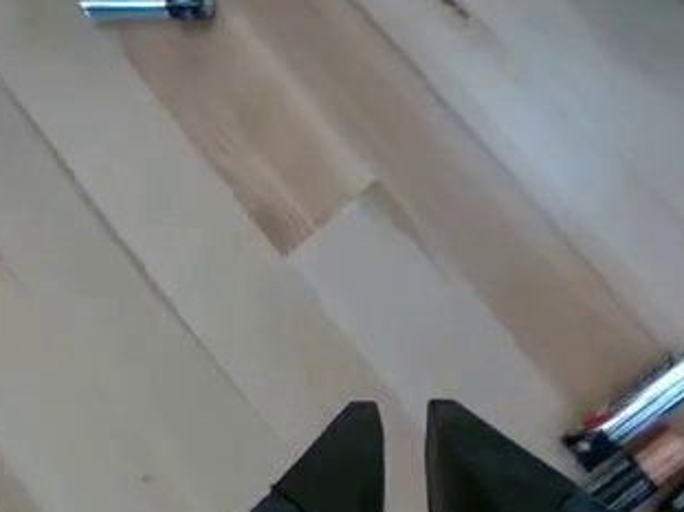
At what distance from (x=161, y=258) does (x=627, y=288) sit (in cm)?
16.4

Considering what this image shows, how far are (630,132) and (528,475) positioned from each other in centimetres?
19.1

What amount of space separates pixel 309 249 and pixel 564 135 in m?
0.095

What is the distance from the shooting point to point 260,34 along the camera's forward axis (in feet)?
0.885

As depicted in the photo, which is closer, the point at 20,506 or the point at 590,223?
the point at 590,223

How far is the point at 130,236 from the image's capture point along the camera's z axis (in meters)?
0.271

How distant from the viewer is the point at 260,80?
268 millimetres

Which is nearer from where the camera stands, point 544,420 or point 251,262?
point 544,420

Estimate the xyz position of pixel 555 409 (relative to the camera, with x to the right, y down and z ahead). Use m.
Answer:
(0.071, 0.051, 0.236)

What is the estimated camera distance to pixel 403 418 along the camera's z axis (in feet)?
0.805

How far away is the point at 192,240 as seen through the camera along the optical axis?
26.7cm

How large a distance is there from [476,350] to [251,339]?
80 millimetres

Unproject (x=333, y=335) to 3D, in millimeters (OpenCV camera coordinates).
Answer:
(-3, 28, 253)

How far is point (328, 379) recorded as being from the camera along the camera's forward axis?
0.826 ft

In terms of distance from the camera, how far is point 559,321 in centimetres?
23.9

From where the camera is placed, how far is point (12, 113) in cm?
28.6

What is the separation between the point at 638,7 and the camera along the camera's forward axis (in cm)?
24.5

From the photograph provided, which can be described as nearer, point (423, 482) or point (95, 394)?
point (423, 482)

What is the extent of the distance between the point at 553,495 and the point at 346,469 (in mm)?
23

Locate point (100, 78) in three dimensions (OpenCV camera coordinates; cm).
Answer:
(-9.3, -6.8, 28.1)

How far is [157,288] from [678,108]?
0.624 feet
